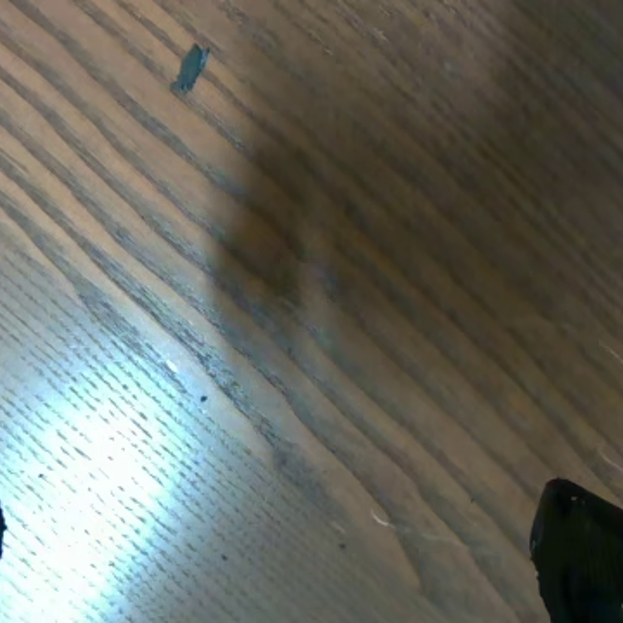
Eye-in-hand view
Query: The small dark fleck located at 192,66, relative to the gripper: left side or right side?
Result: left
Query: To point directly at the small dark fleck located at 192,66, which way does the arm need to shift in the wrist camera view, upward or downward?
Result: up
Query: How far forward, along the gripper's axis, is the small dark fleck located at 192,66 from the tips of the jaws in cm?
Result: 10.8 centimetres
